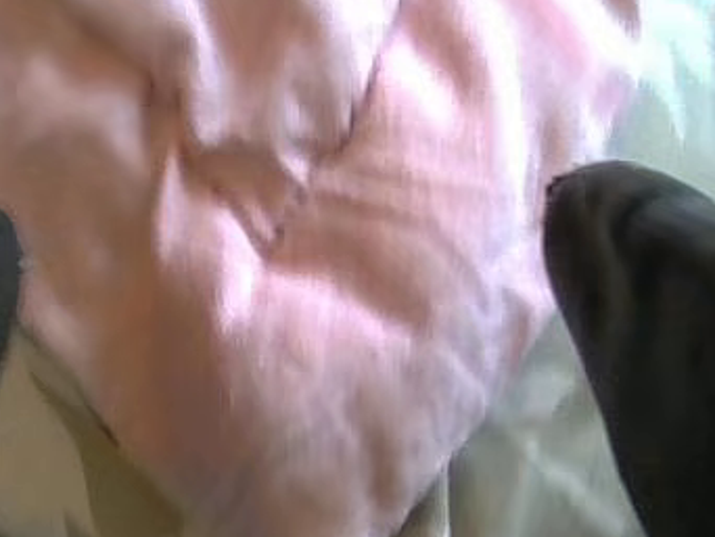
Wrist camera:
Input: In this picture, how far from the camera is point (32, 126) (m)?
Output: 0.135 meters from the camera.
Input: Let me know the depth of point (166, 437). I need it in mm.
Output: Around 133 millimeters.
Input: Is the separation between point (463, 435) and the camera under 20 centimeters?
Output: Yep.
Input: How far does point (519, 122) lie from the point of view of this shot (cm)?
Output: The camera is 14.3 centimeters from point (519, 122).
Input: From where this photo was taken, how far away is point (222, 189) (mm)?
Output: Its depth is about 133 millimeters.
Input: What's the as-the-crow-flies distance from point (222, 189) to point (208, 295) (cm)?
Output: approx 1.8 centimeters
